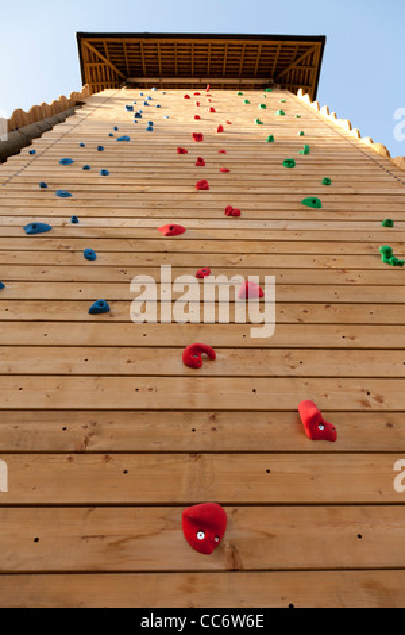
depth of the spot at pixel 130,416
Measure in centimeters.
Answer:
131 centimetres
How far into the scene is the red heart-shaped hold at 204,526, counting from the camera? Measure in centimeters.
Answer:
110 centimetres
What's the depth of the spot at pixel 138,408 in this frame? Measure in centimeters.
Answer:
133 centimetres
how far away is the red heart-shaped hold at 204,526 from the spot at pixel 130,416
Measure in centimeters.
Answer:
39 centimetres
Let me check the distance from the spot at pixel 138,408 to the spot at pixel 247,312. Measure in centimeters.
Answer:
57 centimetres
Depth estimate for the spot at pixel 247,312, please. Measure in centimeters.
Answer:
164 centimetres
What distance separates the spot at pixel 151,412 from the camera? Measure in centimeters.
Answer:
132 centimetres
